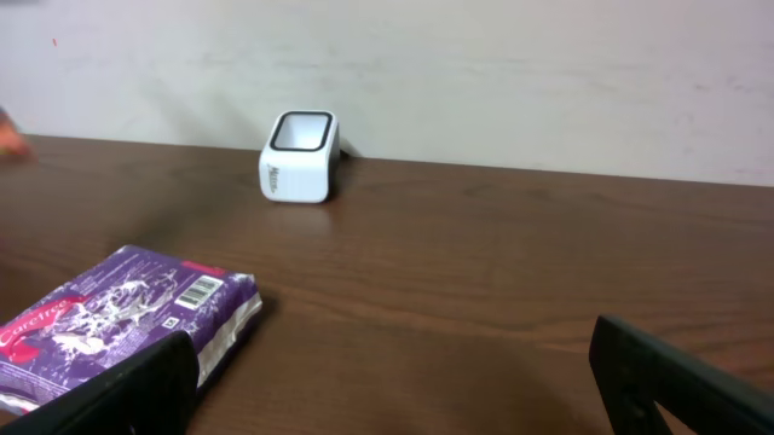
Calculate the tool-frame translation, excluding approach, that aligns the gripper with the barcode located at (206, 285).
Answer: 12.8 cm to the left, 9.1 cm down
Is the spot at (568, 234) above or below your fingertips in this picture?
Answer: above
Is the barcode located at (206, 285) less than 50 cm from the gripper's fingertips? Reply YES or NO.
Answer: YES
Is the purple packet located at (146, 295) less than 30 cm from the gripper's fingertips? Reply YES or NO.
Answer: YES
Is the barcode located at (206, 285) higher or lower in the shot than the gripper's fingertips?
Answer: higher
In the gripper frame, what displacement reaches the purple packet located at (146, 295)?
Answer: 16.2 cm to the left, 8.8 cm down, 14.6 cm forward
